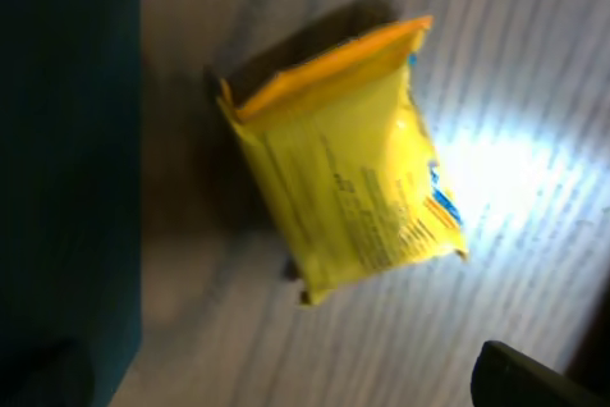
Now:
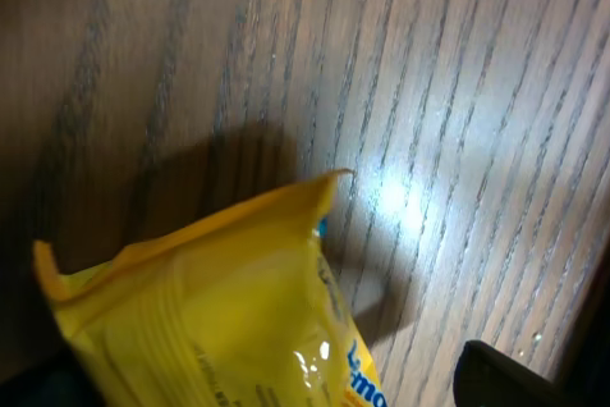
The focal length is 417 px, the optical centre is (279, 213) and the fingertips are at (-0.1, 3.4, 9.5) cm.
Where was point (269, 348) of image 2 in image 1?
[373, 140]
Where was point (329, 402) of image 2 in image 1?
[412, 187]
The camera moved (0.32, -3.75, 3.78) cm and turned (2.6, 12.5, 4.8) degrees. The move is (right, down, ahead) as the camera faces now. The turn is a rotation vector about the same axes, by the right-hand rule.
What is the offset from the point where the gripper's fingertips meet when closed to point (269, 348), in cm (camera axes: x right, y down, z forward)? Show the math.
Same point in image 1: (373, 140)
Lens distortion: small
Corrected for the turn = (373, 140) rotated by (-2.6, -12.5, -4.8) degrees = (275, 157)
Disparity in y = 157 - 348 = -191 px
Pixels from centre = 157 - 213 = -56 px
Depth = (focal length · move down - pixels from centre · move ahead) / disparity = (417 · (-3.75) - (-56) · 3.78) / (-191) = (-1563.75 - (-211.68)) / (-191) = -1352.07 / (-191) = 7.1 cm
Right of the camera = (x - centre x) · depth / focal length = (269 - 279) · 7.1 / 417 = -0.2 cm
Down from the camera = (y - centre y) · depth / focal length = (348 - 213) · 7.1 / 417 = 2.3 cm
Offset = (right, down, depth) - fingertips = (-0.2, 2.3, 7.1) - (-0.1, 3.4, 9.5) = (-0.1, -1.1, -2.4) cm
Between the fingers? no
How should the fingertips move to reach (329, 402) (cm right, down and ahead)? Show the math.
Same point in image 1: (412, 187)
Lens distortion: small
Corrected for the turn = (412, 187) rotated by (-2.6, -12.5, -4.8) degrees = (315, 200)
Disparity in y = 200 - 402 = -202 px
Pixels from centre = 200 - 213 = -13 px
Depth = (focal length · move down - pixels from centre · move ahead) / disparity = (417 · (-3.75) - (-13) · 3.78) / (-202) = (-1563.75 - (-49.14)) / (-202) = -1514.61 / (-202) = 7.5 cm
Right of the camera = (x - centre x) · depth / focal length = (329 - 279) · 7.5 / 417 = 0.9 cm
Down from the camera = (y - centre y) · depth / focal length = (402 - 213) · 7.5 / 417 = 3.4 cm
Offset = (right, down, depth) - fingertips = (0.9, 3.4, 7.5) - (-0.1, 3.4, 9.5) = (1.0, 0.0, -2.0) cm
Between the fingers? yes
